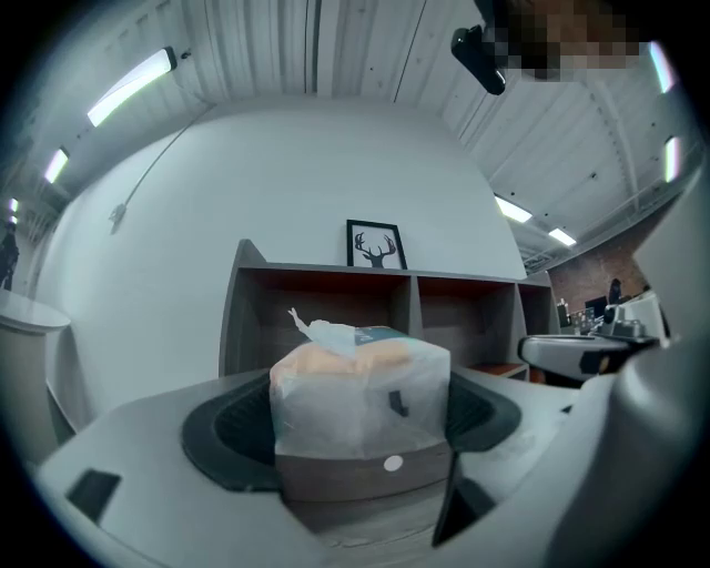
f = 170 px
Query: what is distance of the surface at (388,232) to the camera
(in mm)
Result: 467 mm.
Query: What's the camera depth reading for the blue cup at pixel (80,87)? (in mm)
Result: Not found.
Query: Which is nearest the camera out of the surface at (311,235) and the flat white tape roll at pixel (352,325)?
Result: Not visible.
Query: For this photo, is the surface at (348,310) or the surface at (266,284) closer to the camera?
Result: The surface at (266,284).
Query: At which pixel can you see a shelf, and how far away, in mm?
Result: (332,276), 293 mm
